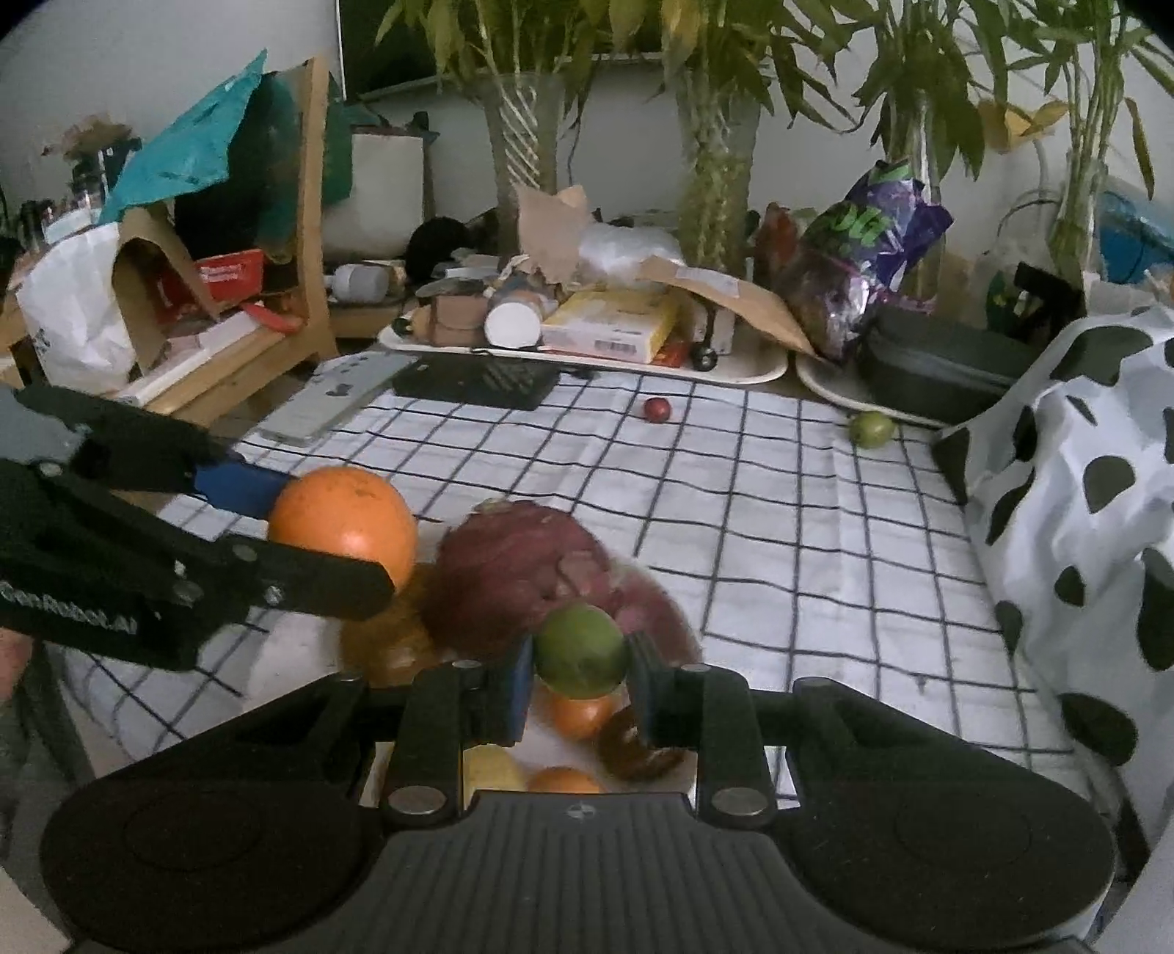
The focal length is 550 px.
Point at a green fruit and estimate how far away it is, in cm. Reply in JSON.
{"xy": [580, 650], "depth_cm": 13.3}
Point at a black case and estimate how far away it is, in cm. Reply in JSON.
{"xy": [923, 365], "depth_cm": 36.6}
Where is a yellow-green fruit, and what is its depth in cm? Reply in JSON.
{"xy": [486, 766], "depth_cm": 16.5}
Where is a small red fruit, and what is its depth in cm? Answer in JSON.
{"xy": [658, 409], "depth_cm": 41.8}
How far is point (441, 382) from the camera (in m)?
0.478
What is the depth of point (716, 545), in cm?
31.6
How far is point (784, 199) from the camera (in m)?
0.879
